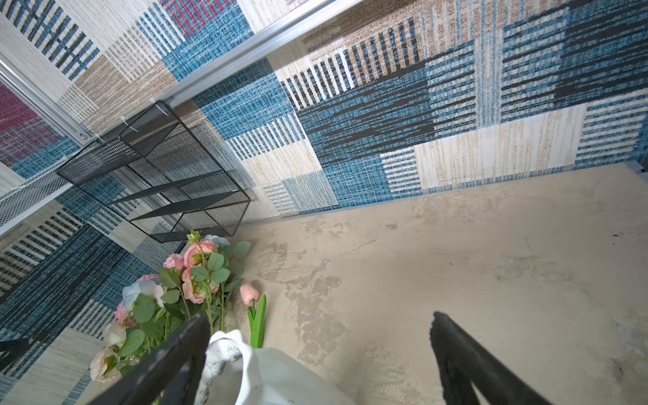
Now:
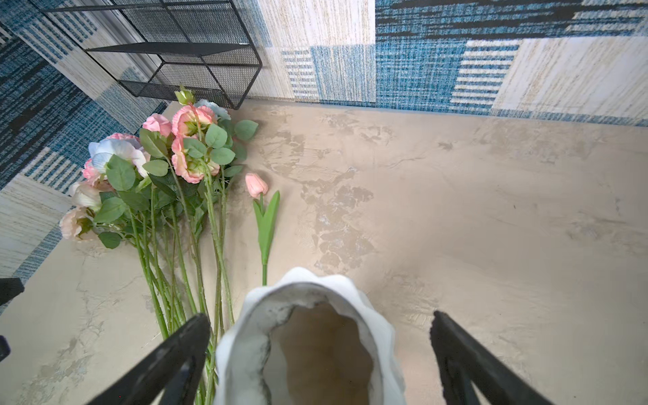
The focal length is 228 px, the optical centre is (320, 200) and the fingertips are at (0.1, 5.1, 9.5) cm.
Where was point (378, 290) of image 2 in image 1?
[352, 369]
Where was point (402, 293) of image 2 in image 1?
[373, 367]
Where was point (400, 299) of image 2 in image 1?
[371, 373]
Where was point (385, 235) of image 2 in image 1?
[353, 313]
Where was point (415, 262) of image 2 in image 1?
[380, 333]
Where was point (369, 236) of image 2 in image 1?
[341, 318]
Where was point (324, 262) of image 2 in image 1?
[305, 352]
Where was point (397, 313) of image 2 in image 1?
[370, 389]
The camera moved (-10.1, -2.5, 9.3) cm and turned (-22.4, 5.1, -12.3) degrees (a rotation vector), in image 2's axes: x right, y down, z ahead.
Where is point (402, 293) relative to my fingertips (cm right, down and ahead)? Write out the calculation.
Match in image 1: (373, 367)
Lens distortion: small
Without the rotation = (373, 367) rotated by (22.4, -5.1, 12.3) degrees = (323, 259)
Parallax in x = 323 - 402 = -79 px
Pixels from centre = 323 - 320 = 3 px
Depth = (focal length * move right - pixels from centre * move ahead) / parallax = (228 * (-10.1) - 3 * 9.3) / (-79) = (-2302.8 - 27.9) / (-79) = -2330.7 / (-79) = 29.5 cm
Right of the camera ≈ 10.7 cm
Down from the camera ≈ 11.2 cm
Offset = (right, down, depth) - fingertips = (10.7, 11.2, 29.5) - (0.1, 5.1, 9.5) = (10.6, 6.1, 20.0) cm
Would closing now pinch that exact spot? no
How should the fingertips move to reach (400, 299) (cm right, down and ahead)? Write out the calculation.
Match in image 1: (371, 373)
Lens distortion: small
Without the rotation = (371, 373) rotated by (22.4, -5.1, 12.3) degrees = (321, 263)
Parallax in x = 321 - 400 = -79 px
Pixels from centre = 321 - 320 = 1 px
Depth = (focal length * move right - pixels from centre * move ahead) / parallax = (228 * (-10.1) - 1 * 9.3) / (-79) = (-2302.8 - 9.3) / (-79) = -2312.1 / (-79) = 29.3 cm
Right of the camera ≈ 10.2 cm
Down from the camera ≈ 11.8 cm
Offset = (right, down, depth) - fingertips = (10.2, 11.8, 29.3) - (0.1, 5.1, 9.5) = (10.1, 6.7, 19.8) cm
Would closing now pinch that exact spot? no
